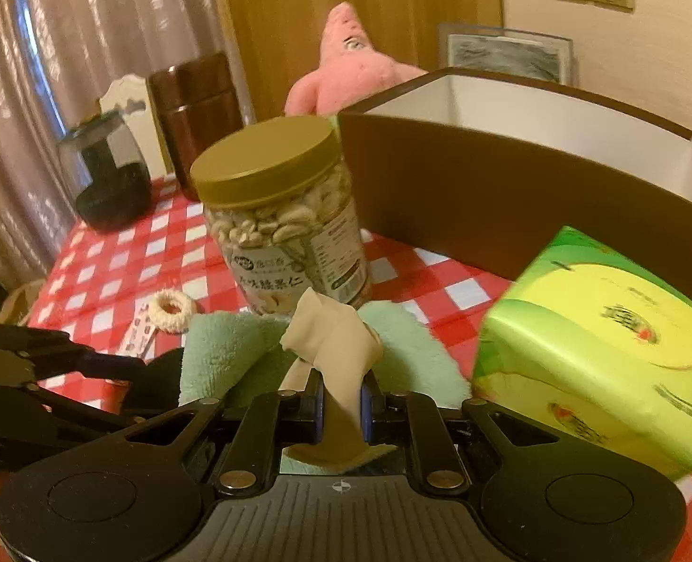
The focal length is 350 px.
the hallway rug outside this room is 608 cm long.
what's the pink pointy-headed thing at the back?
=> it's a plush toy that looks like a starfish character.
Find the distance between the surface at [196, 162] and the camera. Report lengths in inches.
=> roughly 8.0 inches
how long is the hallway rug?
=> the hallway rug is 608 cm long.
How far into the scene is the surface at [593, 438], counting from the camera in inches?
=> roughly 4.9 inches
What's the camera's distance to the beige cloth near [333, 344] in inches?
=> roughly 5.1 inches
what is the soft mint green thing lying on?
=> the red and white checked tablecloth
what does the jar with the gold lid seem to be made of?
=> clear plastic
